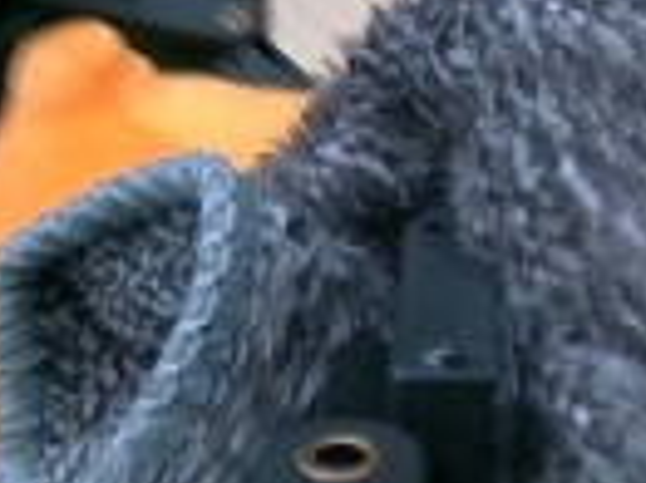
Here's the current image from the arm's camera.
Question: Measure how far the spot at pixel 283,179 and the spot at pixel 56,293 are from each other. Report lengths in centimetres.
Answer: 3 cm

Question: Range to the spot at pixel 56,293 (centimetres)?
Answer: 11 cm

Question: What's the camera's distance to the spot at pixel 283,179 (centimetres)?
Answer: 10 cm

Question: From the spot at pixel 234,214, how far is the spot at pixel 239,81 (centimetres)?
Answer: 13 cm

